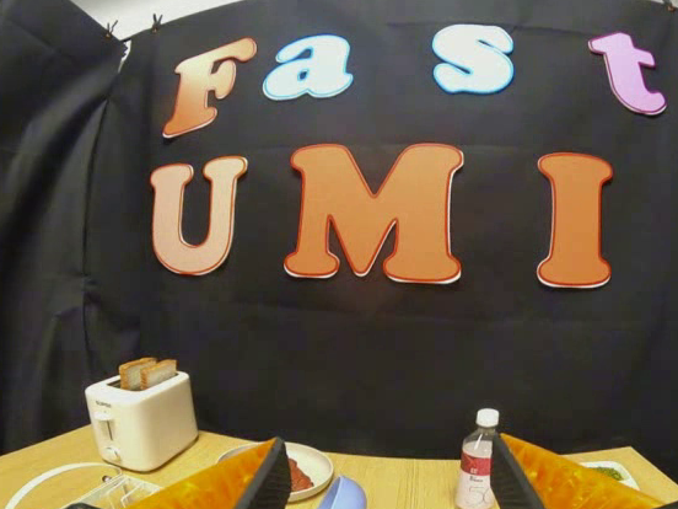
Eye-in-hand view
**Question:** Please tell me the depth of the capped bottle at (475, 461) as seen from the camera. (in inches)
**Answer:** 15.9 inches

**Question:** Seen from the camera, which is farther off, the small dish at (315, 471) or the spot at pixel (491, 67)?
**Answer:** the spot at pixel (491, 67)

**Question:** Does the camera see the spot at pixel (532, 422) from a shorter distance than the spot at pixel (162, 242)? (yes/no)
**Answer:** yes

